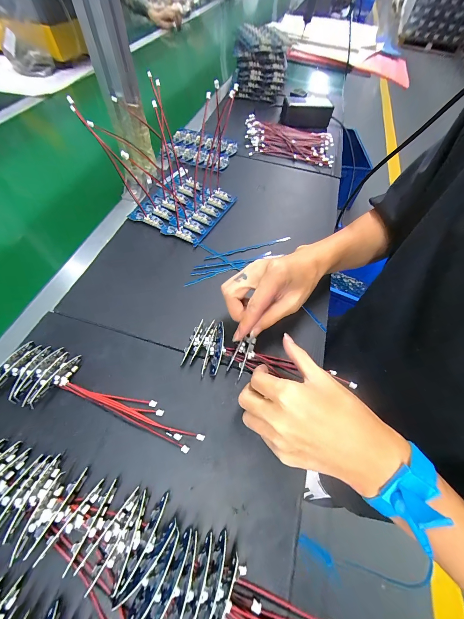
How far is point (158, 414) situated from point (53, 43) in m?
1.075

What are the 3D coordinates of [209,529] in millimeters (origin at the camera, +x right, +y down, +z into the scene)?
(-21, 203, 222)

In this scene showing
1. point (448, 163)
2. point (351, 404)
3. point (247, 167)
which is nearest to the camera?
point (351, 404)

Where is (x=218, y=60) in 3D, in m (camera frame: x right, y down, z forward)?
(-0.083, -1.503, 1.461)

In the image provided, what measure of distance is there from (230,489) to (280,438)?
0.089 meters

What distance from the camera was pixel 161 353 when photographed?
0.306m

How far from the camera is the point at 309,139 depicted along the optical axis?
58.4 cm

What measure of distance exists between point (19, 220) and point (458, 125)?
1002mm

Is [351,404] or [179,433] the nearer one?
[351,404]

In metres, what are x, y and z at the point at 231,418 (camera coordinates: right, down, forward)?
(-0.001, 0.122, 0.271)

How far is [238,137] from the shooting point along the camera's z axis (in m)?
0.641

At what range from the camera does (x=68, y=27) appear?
62.0cm

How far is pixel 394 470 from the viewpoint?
0.172 m

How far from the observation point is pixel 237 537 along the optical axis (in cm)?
22.0

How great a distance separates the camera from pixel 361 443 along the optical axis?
0.598 feet

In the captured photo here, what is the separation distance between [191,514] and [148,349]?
178mm

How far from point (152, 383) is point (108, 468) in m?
0.089

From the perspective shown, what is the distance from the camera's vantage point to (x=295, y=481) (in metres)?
0.239

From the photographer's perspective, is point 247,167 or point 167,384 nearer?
point 167,384

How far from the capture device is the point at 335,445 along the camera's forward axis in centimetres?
18.8

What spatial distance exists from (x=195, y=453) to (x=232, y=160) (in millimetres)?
572

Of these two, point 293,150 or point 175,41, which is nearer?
point 293,150

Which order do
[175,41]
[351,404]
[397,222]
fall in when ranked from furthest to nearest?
1. [175,41]
2. [397,222]
3. [351,404]
